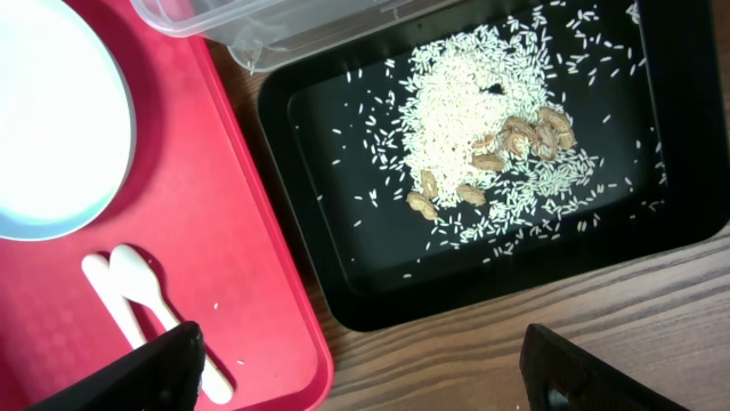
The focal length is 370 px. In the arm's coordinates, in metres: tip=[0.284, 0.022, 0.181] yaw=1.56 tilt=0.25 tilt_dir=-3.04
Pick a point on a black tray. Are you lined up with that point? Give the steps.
Black tray: pixel (663, 103)
Going straight down, the gripper lands at: (370, 205)
Gap right in the image ≈ 0.198 m
Gap up in the image ≈ 0.075 m
Image right, in the arm's axes = (cos(yaw), sin(yaw)) = (cos(1.56), sin(1.56)) = (0.011, 1.000)
Image up, in the arm's axes = (-sin(yaw), cos(yaw)) = (-1.000, 0.011)
Move = gap right × image right + gap up × image up = 0.198 × (0.011, 1.000) + 0.075 × (-1.000, 0.011) = (-0.073, 0.199) m
Target = tip + move = (0.284, 0.022) + (-0.073, 0.199) = (0.211, 0.221) m
Length of the move = √((-0.073)² + 0.199²) = 0.212 m
Lined up (within 0.02 m)? 0.212 ≥ 0.02, so no
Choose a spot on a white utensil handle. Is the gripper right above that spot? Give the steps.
White utensil handle: pixel (217, 386)
Going straight down, the gripper lands at: (370, 205)
Gap right in the image ≈ -0.127 m
Gap up in the image ≈ -0.156 m
Image right, in the arm's axes = (cos(yaw), sin(yaw)) = (cos(1.56), sin(1.56)) = (0.011, 1.000)
Image up, in the arm's axes = (-sin(yaw), cos(yaw)) = (-1.000, 0.011)
Move = gap right × image right + gap up × image up = -0.127 × (0.011, 1.000) + (-0.156) × (-1.000, 0.011) = (0.155, -0.129) m
Target = tip + move = (0.284, 0.022) + (0.155, -0.129) = (0.439, -0.107) m
Length of the move = √(0.155² + (-0.129)²) = 0.202 m
Lined up (within 0.02 m)? 0.202 ≥ 0.02, so no
